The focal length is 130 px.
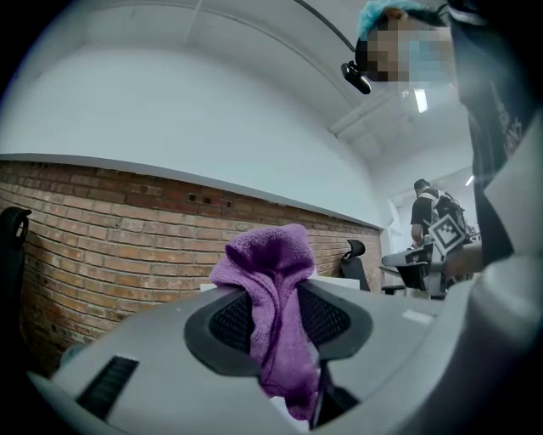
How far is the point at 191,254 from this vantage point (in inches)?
20.45

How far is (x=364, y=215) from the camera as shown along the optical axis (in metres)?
1.495

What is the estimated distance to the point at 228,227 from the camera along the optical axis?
653mm

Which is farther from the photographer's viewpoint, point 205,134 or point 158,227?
point 205,134

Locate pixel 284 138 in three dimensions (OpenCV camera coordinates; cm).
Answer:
(8.8, -60.2, 89.0)

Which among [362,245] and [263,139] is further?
[362,245]

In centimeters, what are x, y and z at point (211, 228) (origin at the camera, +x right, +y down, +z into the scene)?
(-30.7, 5.3, 60.3)

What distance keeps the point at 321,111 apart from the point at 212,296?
2.363m

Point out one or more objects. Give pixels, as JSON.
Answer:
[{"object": "cloth", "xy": [272, 314]}]

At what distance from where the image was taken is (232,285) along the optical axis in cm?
8.5

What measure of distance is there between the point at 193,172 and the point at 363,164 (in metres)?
2.983

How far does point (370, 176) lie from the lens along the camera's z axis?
234.6 centimetres

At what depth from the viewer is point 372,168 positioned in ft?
8.013

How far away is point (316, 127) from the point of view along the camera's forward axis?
1.304m

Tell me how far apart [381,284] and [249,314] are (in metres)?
2.522

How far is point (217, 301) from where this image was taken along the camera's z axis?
65 mm

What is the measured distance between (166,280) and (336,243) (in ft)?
4.341

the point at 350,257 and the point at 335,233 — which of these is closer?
the point at 350,257
